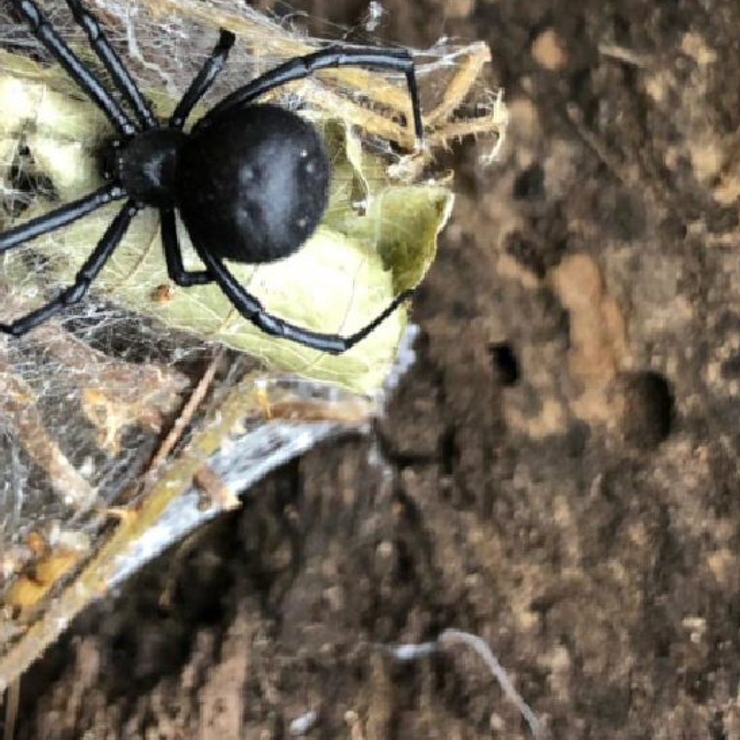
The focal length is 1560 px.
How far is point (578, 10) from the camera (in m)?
0.105
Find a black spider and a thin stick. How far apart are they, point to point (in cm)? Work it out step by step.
Black spider: pixel (171, 165), depth ≈ 9.7 cm
Thin stick: pixel (180, 422), depth ≈ 10.3 cm
Offset in the image plane ≈ 1.7 cm
Depth offset = 10.3 − 9.7 = 0.6 cm
Distance = √(offset in the image plane² + depth offset²) = √(1.7² + 0.6²) = 1.8 cm
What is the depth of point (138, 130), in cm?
9.8
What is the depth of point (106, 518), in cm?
10.4
